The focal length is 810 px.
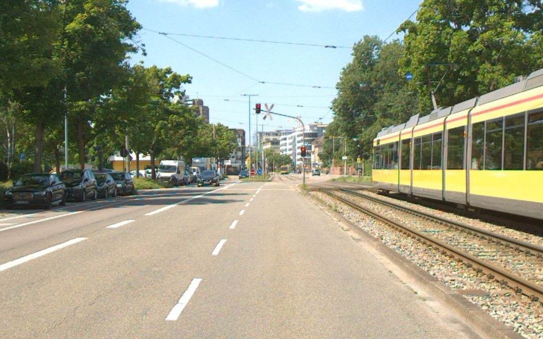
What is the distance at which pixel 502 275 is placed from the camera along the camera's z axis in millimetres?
11068

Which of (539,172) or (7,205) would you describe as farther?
(7,205)

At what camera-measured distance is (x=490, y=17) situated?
51643mm

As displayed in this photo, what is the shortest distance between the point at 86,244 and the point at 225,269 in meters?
4.65

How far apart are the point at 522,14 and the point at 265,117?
20687mm

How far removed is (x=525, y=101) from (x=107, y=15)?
31305mm

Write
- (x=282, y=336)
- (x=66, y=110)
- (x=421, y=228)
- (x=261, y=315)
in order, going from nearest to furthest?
(x=282, y=336) → (x=261, y=315) → (x=421, y=228) → (x=66, y=110)

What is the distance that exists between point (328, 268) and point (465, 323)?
4354 mm

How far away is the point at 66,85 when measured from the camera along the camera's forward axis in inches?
1729

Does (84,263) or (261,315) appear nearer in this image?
(261,315)

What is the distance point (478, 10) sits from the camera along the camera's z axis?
52484 millimetres

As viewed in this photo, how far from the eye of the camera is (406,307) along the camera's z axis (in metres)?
8.78

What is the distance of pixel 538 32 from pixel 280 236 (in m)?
45.8

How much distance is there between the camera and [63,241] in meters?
16.6

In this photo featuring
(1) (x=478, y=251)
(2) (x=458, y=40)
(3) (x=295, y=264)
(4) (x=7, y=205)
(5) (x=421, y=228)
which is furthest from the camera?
(2) (x=458, y=40)

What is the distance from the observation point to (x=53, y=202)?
114 ft

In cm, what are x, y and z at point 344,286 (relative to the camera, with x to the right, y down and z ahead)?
(95, 145, 1046)

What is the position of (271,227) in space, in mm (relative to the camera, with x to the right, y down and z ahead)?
(0, 1392, 20193)

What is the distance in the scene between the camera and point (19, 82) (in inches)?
1391

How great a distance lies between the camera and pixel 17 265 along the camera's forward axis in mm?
12487

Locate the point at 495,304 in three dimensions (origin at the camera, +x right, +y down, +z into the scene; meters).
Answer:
(2.44, 1.40, 8.79)

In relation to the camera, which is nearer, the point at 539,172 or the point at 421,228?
the point at 539,172

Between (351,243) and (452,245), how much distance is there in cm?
201
